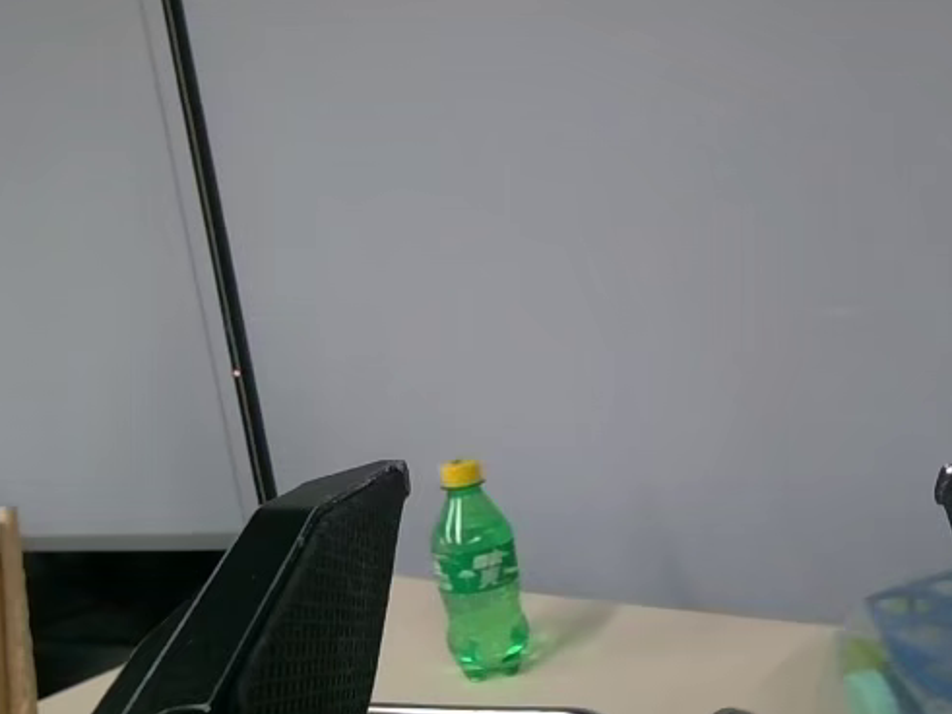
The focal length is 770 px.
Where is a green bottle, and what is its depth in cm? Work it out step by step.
Pixel: (472, 542)
Edge pixels: (458, 460), (494, 674)
Apparent size = √((494 − 458)² + (674 − 460)²) = 217 px
Actual size ≈ 16.4 cm
Depth = focal length × actual size / apparent size = 770 × 16.4 / 217 = 58.2 cm
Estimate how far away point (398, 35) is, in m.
0.80
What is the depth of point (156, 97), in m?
0.92
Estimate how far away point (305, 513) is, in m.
0.08
